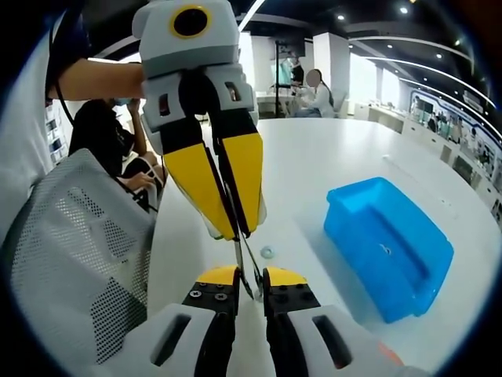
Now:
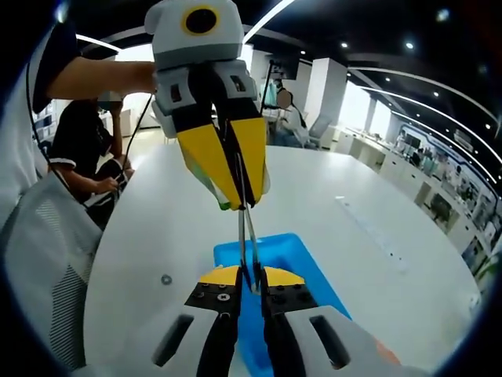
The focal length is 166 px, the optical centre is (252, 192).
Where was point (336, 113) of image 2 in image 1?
[347, 86]
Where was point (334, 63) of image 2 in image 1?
[334, 37]
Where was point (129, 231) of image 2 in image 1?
[194, 208]
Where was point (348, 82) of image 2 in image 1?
[351, 54]
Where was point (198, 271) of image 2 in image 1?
[299, 231]
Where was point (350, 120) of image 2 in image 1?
[360, 92]
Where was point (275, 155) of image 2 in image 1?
[312, 124]
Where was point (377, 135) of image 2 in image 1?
[390, 104]
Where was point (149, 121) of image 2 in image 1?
hidden
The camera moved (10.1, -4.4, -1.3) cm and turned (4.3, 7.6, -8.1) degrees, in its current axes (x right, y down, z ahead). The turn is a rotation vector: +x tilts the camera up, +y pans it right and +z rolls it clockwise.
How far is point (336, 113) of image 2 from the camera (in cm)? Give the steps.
Match in image 1: (347, 86)
Lens distortion: too large to triangulate
Depth by eye ≈ 356.1 cm
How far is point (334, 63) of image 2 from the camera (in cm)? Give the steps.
Match in image 1: (334, 37)
Lens distortion: too large to triangulate
Depth by eye ≈ 274.7 cm
